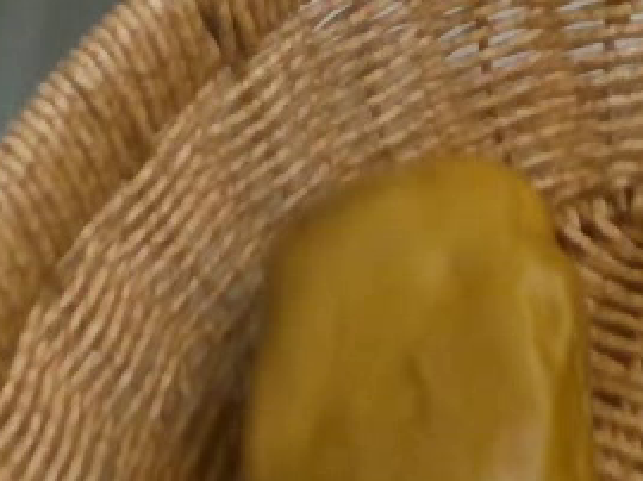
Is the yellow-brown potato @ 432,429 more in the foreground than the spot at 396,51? yes
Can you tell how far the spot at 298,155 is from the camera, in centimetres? Its depth is about 27.1 centimetres.
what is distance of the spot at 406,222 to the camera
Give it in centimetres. Roughly 23.1 centimetres from the viewpoint.
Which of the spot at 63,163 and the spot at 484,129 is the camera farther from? The spot at 484,129 is the farther one.
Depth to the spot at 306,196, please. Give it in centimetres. Depth: 27.5 centimetres.
